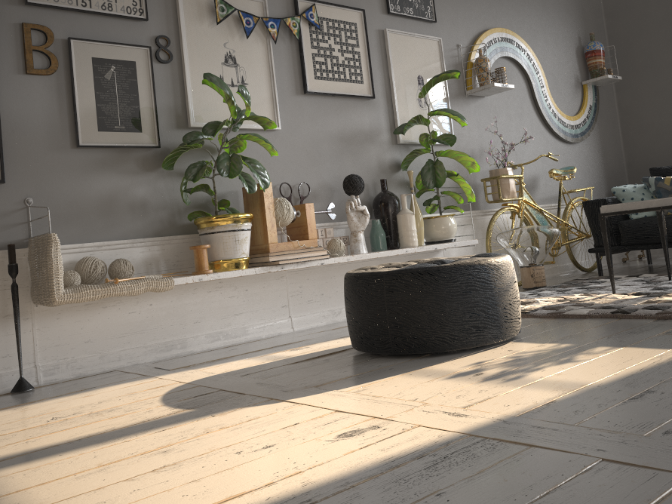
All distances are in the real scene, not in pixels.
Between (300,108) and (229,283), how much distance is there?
116cm

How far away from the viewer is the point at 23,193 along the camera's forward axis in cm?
296

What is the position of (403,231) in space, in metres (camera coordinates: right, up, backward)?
(0.41, 0.13, -4.11)

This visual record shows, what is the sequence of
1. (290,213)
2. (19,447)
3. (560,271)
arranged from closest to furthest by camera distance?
(19,447), (290,213), (560,271)

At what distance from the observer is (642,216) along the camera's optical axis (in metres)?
4.90

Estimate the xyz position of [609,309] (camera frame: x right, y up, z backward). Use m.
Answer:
(1.25, -0.26, -3.09)

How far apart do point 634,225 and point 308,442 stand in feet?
12.9

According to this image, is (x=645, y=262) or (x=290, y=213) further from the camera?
(x=645, y=262)

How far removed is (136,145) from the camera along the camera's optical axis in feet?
10.8

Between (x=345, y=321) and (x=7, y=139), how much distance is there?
81.6 inches

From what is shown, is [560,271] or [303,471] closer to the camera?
[303,471]

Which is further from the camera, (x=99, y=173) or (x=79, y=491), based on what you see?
(x=99, y=173)

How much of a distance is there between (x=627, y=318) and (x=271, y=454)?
1.96 meters

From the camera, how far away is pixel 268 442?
1.66 meters

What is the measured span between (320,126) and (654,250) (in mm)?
3965

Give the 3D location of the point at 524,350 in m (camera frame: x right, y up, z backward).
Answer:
(0.69, -0.36, -2.46)

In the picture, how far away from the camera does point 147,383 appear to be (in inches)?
105

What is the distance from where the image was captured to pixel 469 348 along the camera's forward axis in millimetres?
2539

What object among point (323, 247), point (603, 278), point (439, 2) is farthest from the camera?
point (439, 2)

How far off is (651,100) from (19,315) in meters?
5.75

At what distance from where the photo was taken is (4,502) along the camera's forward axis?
4.75ft

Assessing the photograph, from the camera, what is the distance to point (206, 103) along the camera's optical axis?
355cm

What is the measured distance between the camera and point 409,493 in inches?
48.8
